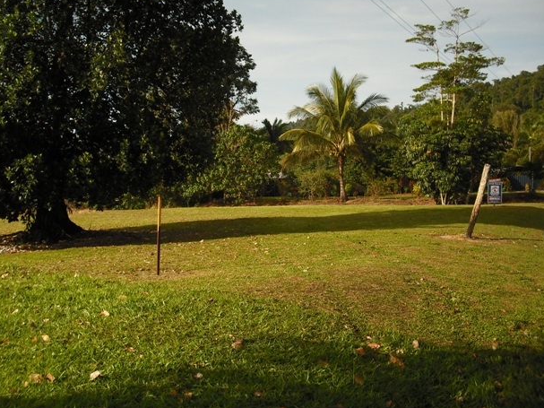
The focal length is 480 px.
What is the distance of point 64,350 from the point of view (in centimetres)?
448

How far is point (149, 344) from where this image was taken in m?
4.62

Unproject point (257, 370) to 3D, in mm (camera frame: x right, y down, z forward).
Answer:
(-128, 1482, 4264)

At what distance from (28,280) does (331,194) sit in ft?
85.8

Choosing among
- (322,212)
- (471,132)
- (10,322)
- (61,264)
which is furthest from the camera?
(471,132)

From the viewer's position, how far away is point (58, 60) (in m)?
10.7

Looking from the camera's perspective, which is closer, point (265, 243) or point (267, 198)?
point (265, 243)

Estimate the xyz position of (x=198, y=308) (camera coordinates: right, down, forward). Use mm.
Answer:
(-854, 1219, 5572)

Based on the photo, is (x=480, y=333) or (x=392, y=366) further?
(x=480, y=333)

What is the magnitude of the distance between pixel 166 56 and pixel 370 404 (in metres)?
9.87

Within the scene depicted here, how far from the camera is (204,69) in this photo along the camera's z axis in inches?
485

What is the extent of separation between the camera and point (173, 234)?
13.2 m

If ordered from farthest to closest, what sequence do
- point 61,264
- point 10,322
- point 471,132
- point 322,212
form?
point 471,132 > point 322,212 > point 61,264 > point 10,322

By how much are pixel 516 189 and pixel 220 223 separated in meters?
31.1

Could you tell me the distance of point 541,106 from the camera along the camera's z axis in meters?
69.1

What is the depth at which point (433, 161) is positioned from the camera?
26129 millimetres

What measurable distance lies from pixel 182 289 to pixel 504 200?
86.8ft

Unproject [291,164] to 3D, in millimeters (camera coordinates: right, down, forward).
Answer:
(1213, -2432, 29643)

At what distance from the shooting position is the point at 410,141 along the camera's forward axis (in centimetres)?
2789

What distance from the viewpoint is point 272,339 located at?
4.90 m

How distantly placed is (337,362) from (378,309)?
5.58 ft

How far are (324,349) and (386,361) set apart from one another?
60cm

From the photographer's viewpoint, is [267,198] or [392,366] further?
[267,198]
